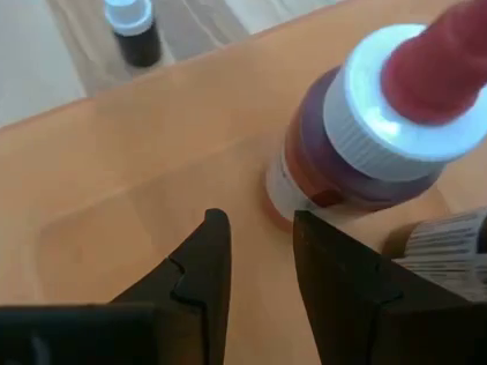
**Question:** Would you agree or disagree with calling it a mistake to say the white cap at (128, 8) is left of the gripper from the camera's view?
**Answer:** disagree

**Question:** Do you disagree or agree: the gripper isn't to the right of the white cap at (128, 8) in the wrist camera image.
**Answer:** disagree

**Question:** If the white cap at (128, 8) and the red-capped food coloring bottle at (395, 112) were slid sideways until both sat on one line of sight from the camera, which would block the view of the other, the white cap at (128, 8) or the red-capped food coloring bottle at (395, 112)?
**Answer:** the red-capped food coloring bottle

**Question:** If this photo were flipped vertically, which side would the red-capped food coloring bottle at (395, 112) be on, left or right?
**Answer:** right

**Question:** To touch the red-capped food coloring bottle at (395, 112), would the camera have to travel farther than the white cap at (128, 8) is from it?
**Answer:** no

